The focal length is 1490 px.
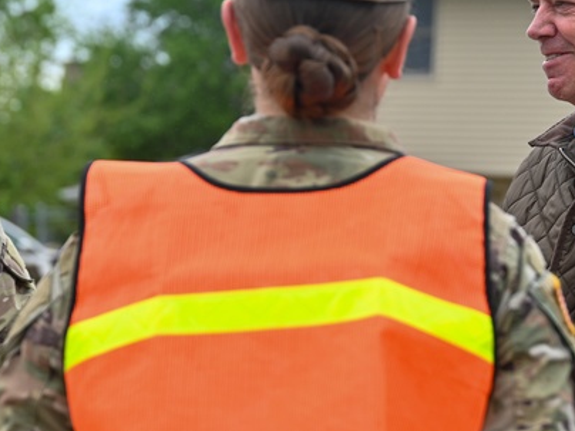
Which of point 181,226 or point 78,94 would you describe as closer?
point 181,226

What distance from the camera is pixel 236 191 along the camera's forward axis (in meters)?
2.11

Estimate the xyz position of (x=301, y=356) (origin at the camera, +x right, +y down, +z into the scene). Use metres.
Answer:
(0.02, 0.19, 2.01)

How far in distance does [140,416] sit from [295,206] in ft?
1.19

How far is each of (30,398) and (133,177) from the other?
35cm

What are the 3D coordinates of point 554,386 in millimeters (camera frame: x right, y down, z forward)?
(379, 243, 2102)

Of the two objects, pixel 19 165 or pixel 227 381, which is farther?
pixel 19 165

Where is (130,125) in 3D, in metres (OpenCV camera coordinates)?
(-3.98, -2.27, 37.82)

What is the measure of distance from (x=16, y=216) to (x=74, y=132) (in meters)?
4.23

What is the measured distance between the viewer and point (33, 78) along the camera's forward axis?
111 ft

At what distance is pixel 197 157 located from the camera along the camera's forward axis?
2216 millimetres

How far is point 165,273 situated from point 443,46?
21.9m

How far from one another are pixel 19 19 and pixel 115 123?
12.7 metres

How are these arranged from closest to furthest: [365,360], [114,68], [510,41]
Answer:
[365,360] → [510,41] → [114,68]

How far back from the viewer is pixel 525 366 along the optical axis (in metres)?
2.10

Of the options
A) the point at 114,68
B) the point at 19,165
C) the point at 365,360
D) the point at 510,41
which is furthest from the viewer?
the point at 114,68

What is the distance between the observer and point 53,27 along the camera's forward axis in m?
50.2

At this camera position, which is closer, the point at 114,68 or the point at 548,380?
the point at 548,380

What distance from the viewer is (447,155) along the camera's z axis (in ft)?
78.1

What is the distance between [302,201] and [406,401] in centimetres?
32

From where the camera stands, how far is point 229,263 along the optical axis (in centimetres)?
206

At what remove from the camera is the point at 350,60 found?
2.15m

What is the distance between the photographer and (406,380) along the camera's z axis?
79.6 inches
